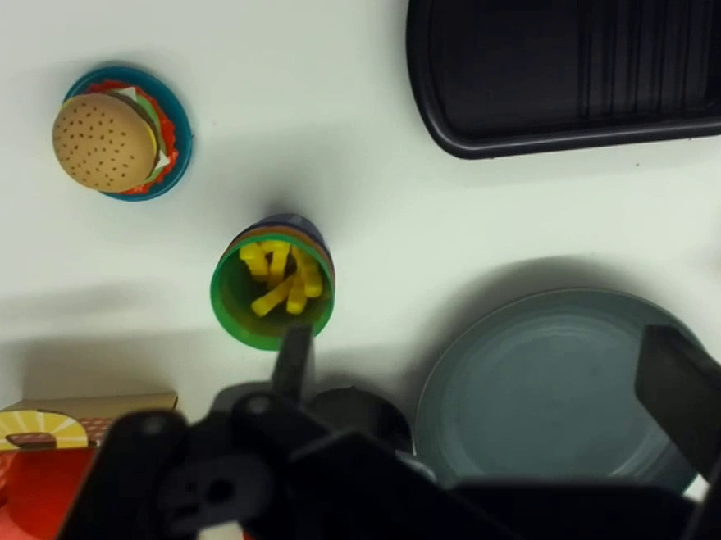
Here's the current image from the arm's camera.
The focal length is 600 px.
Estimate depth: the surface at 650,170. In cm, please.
47.0
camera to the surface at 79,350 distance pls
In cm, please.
52.5
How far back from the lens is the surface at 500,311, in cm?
48.4
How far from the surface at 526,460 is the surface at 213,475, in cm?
49.6
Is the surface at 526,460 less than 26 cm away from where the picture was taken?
No.
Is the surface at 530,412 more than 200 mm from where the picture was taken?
Yes.
